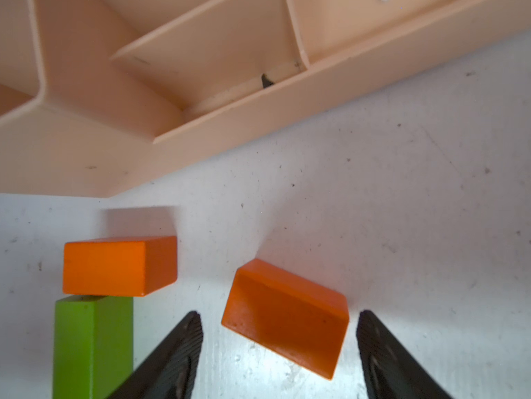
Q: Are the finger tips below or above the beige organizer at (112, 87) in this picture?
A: below
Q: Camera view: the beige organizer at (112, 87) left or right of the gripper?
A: left
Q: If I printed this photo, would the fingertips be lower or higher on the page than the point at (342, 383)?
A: higher
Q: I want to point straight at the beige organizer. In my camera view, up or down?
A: up
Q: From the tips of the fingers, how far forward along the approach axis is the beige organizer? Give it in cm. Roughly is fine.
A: 5
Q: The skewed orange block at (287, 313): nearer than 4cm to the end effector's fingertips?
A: yes
